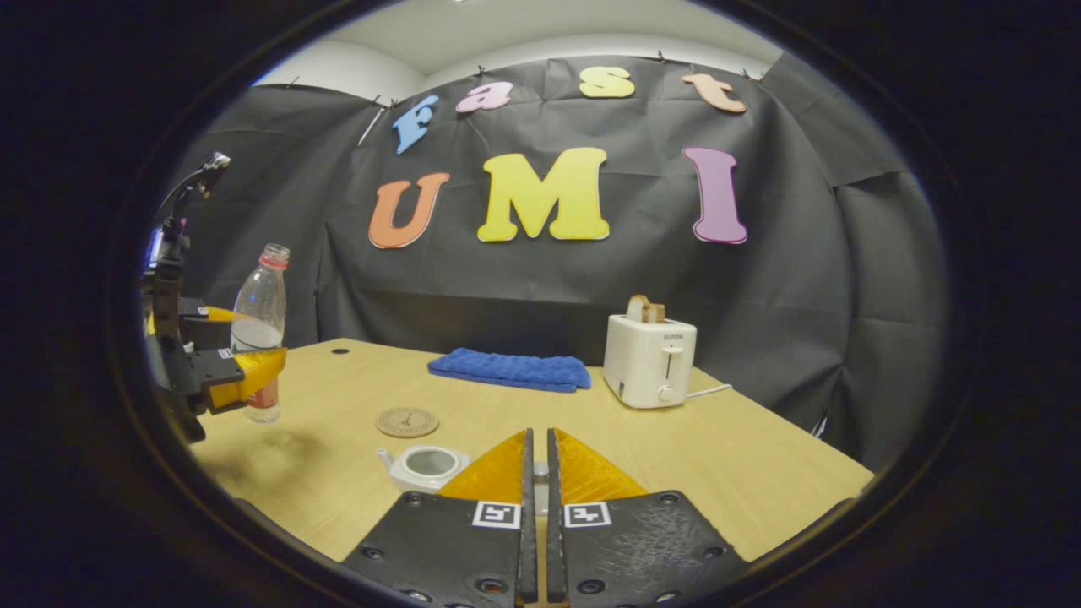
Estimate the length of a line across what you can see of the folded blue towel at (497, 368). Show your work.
Physical span: about 38.4 cm
Opposite edges: (427, 363), (591, 376)
Span in pixels = sqrt((591 - 427)^2 + (376 - 363)^2) = 165 px
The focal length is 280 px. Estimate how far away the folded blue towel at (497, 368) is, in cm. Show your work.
Distance = focal length * physical span / span in pixels = 280 * 38.4 / 165 = 65.2 cm
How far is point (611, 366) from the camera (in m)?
0.591
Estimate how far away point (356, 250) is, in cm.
78.1
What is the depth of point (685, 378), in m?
0.433
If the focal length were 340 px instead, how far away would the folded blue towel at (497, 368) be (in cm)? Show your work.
Distance = focal length * physical span / span in pixels = 340 * 38.4 / 165 = 79.1 cm
